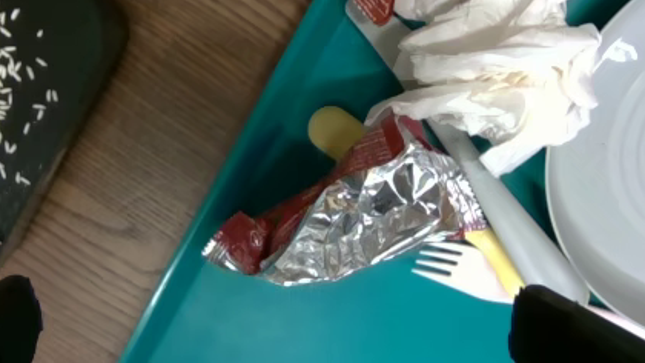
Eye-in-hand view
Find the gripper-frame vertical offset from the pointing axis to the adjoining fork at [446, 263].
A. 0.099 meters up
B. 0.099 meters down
B.
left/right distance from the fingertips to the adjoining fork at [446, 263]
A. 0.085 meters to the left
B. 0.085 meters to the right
B.
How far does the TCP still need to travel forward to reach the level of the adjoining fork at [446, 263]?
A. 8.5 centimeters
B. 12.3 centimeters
B.
